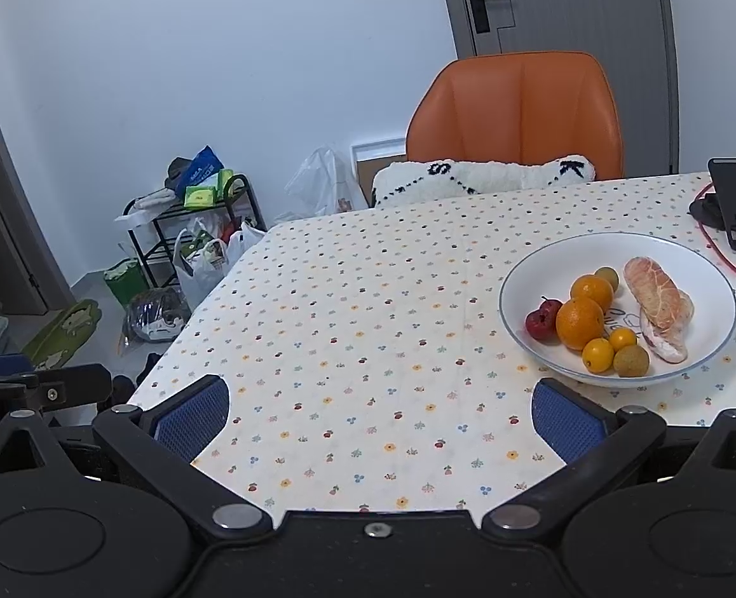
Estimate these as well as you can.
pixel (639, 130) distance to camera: 1611 mm
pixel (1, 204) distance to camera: 2160 mm
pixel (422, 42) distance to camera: 1613 mm
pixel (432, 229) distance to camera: 614 mm
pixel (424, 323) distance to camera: 450 mm
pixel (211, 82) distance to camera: 1832 mm
